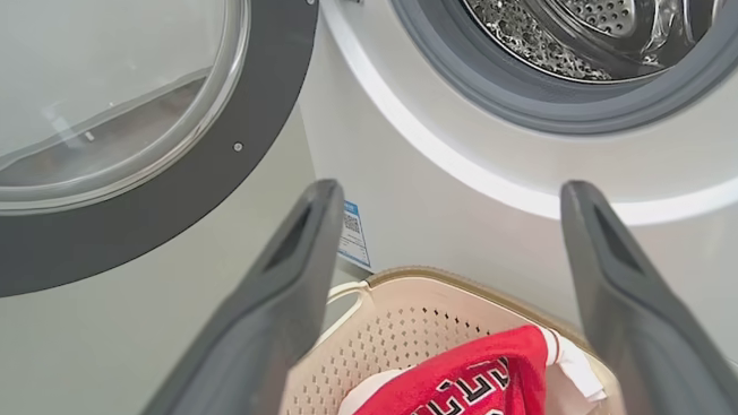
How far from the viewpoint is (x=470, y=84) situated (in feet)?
1.53

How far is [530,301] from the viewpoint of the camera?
20.76 inches

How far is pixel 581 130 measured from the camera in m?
0.41

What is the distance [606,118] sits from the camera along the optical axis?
0.40 m

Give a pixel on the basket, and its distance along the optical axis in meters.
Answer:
(409, 318), 0.545 meters

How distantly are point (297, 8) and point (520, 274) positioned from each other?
12.31 inches

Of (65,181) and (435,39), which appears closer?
(65,181)

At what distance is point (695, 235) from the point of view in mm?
383

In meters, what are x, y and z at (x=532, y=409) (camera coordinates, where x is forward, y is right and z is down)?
(0.445, 0.134, 0.167)

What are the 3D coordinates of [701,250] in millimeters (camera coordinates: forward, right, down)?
(385, 245, 33)

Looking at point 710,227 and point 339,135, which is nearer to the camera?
point 710,227

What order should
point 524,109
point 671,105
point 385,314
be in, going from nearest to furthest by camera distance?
point 671,105 < point 524,109 < point 385,314

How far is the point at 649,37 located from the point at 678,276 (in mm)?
407

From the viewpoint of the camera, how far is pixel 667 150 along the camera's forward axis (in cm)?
38.3

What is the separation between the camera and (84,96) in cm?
37.4

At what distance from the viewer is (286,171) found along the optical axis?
3.253 feet

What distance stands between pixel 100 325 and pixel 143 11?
496 mm

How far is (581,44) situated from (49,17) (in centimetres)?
59.8
